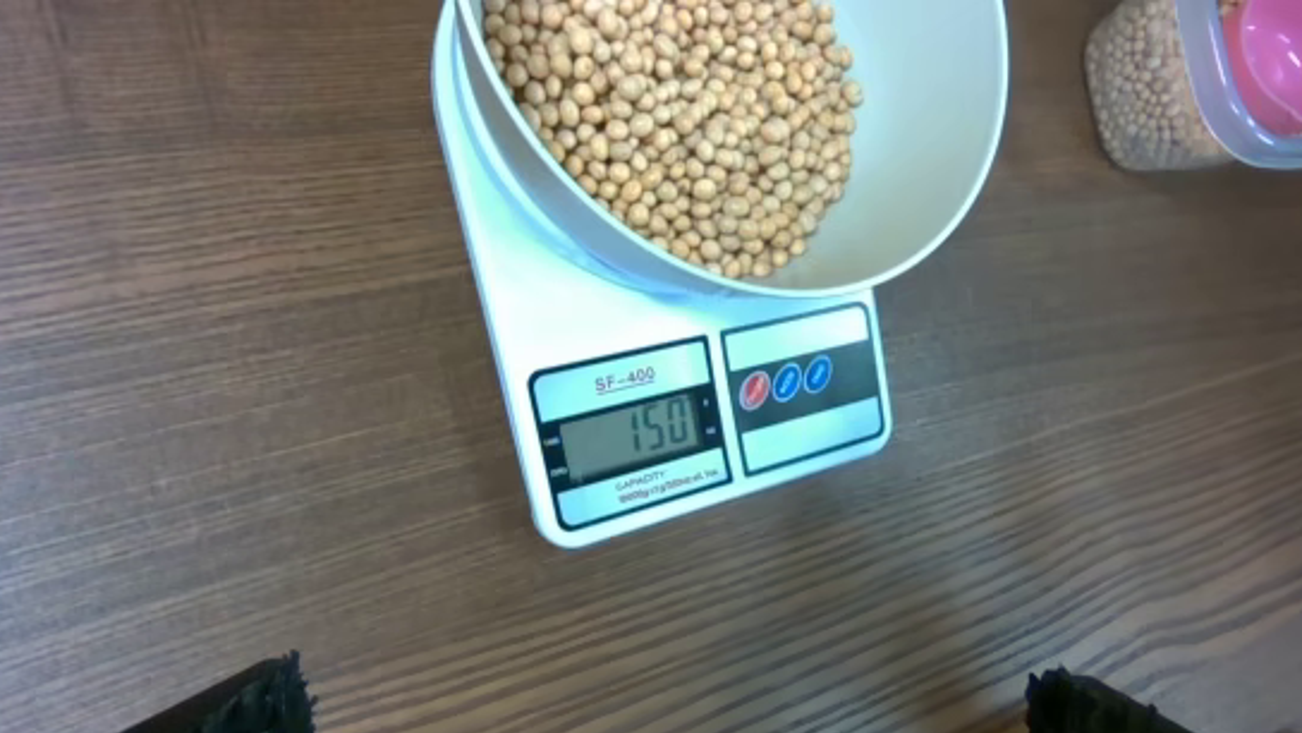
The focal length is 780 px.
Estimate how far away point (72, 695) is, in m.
0.219
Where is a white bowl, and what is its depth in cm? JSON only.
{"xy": [929, 44], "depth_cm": 25.6}
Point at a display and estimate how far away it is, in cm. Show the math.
Location: (621, 439)
Edges: (564, 454), (696, 420)
Size in the image = √((696 - 564)² + (454 - 420)²) = 136 px
True size ≈ 4.9 cm
Distance = focal length × true size / size in the image = 780 × 4.9 / 136 = 28.1 cm
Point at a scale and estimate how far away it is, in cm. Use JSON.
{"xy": [690, 396], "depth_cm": 27.9}
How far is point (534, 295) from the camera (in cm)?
25.5
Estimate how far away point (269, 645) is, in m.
0.239
